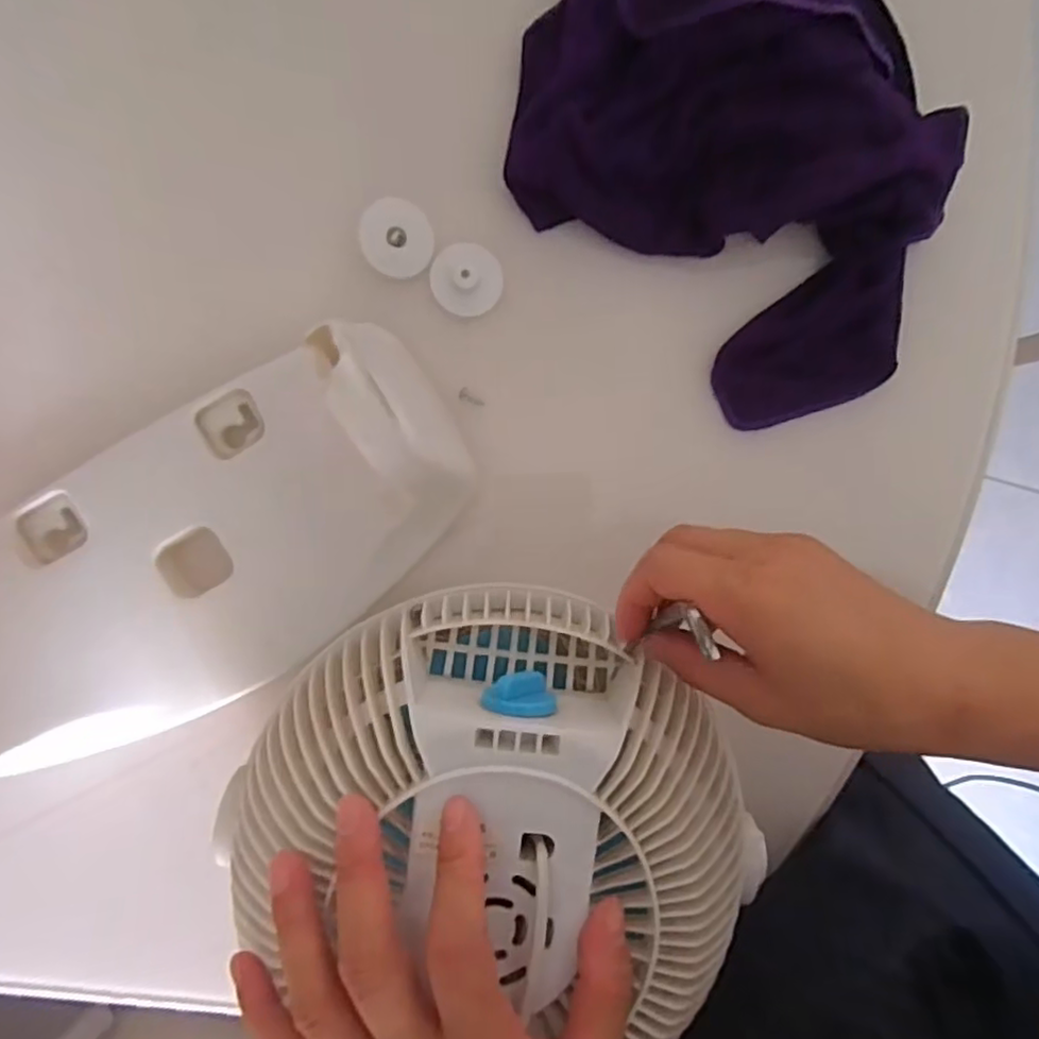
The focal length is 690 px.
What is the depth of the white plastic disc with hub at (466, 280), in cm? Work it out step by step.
Endpoints: (466, 242), (466, 319)
Physical size ~ 3.9 cm
Size in the image = 319 - 242 = 77 px
Depth = focal length * physical size / size in the image = 690 * 3.9 / 77 = 34.9 cm
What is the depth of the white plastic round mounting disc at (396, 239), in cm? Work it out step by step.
Endpoints: (396, 197), (396, 280)
Physical size ~ 4.1 cm
Size in the image = 280 - 197 = 83 px
Depth = focal length * physical size / size in the image = 690 * 4.1 / 83 = 34.1 cm
